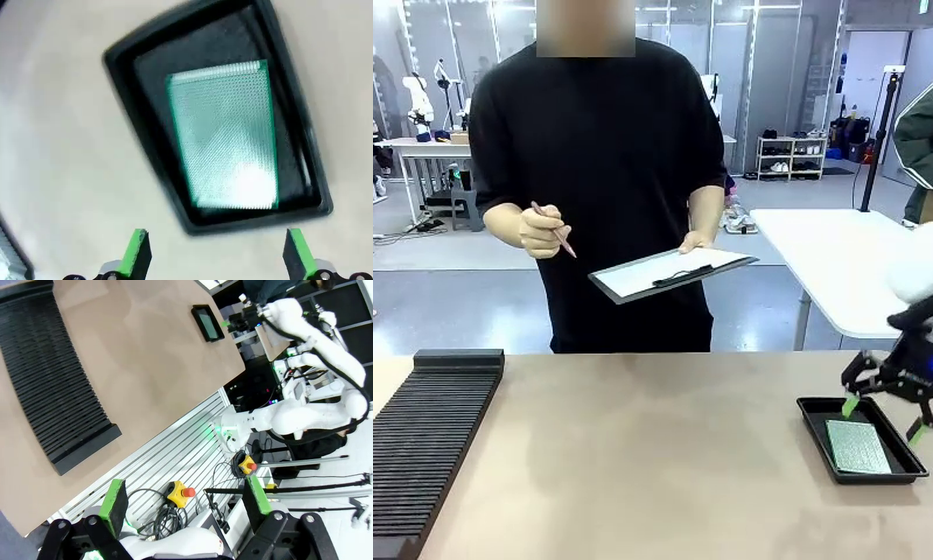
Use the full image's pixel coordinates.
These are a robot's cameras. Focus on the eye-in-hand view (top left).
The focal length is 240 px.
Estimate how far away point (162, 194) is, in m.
0.247
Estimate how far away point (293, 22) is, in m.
0.147
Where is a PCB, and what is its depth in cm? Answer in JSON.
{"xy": [227, 136], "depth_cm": 18.4}
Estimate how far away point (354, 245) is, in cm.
20.9
